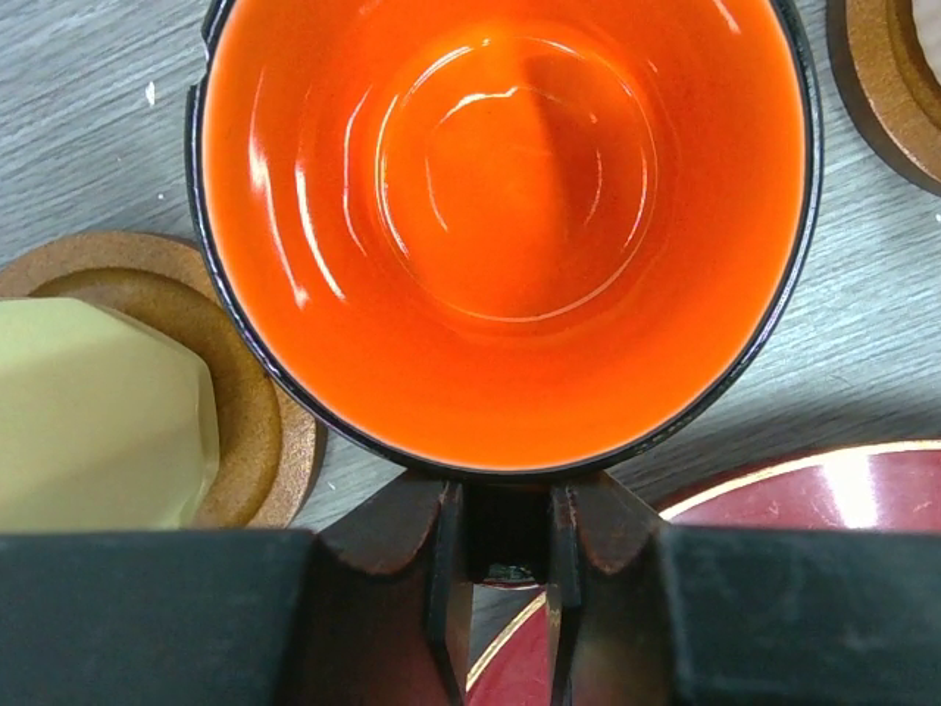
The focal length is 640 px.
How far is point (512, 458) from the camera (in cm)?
9.8
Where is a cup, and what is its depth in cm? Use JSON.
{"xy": [506, 177], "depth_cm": 12.9}
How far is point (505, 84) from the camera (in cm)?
12.6
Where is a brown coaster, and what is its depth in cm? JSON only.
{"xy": [134, 272], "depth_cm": 17.8}
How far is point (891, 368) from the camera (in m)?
0.186
